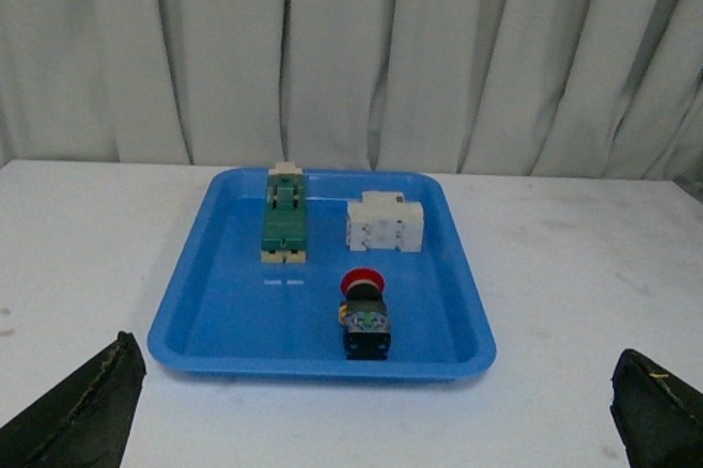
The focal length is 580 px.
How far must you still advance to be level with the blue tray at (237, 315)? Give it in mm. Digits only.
323

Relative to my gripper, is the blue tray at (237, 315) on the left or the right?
left

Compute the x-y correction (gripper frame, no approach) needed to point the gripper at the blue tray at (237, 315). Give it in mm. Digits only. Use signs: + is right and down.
(-77, 257)

